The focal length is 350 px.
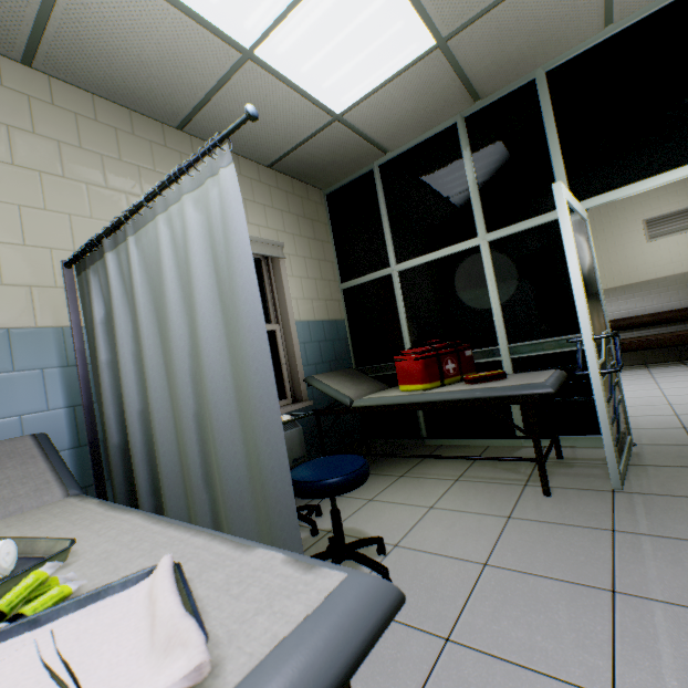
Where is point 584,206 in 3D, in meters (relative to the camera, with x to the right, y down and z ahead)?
(1.99, -1.14, 2.96)

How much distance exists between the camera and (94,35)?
2.15m

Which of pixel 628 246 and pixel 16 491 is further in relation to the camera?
pixel 628 246

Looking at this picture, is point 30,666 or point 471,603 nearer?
point 30,666

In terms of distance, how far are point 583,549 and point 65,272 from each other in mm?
3068

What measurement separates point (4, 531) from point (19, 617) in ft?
2.65

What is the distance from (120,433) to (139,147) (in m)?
2.29

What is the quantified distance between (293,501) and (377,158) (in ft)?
13.0

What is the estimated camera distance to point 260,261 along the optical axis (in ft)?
12.5

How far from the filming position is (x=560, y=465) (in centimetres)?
276

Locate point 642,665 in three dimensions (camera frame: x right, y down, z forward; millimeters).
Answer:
(929, 1003, 1101)

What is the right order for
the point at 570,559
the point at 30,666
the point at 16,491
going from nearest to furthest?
the point at 30,666
the point at 16,491
the point at 570,559

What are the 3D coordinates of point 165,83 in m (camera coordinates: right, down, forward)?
(-1.30, -1.89, 2.57)

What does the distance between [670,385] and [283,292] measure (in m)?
5.26

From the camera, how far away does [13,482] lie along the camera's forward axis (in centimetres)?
151

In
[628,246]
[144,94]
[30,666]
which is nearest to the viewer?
[30,666]

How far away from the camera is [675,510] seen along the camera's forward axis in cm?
190

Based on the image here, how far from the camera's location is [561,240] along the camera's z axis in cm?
310

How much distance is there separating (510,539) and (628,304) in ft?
23.6

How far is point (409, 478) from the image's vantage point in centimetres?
303

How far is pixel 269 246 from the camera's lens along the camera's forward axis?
3.61 m

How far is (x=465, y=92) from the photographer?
323 cm

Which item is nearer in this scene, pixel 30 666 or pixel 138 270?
pixel 30 666
